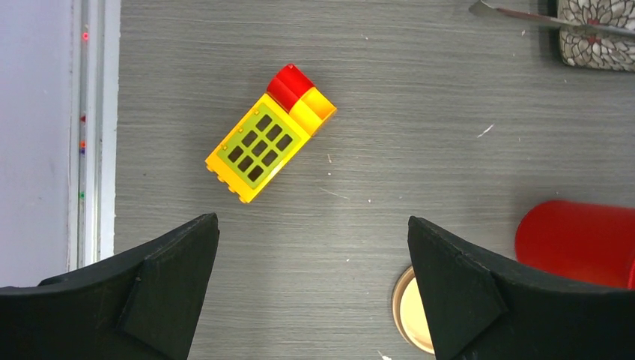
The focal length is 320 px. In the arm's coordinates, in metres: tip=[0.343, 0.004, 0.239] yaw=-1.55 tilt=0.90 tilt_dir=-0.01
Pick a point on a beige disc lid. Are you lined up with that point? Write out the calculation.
Beige disc lid: at (409, 314)
Where the gripper would land if lowered vertically: (307, 202)
Error right in the image ≈ 0.117 m
Error up in the image ≈ -0.129 m
Image right, in the arm's axes = (cos(yaw), sin(yaw)) = (cos(-1.55), sin(-1.55)) = (0.021, -1.000)
Image up, in the arm's axes = (-sin(yaw), cos(yaw)) = (1.000, 0.021)
Move = error right × image right + error up × image up = 0.117 × (0.021, -1.000) + (-0.129) × (1.000, 0.021) = (-0.127, -0.120) m
Goal = tip + move = (0.343, 0.004) + (-0.127, -0.120) = (0.216, -0.116) m
Distance to move = √((-0.127)² + (-0.120)²) = 0.175 m
Lined up (within 0.02 m)? 0.175 ≥ 0.02, so no
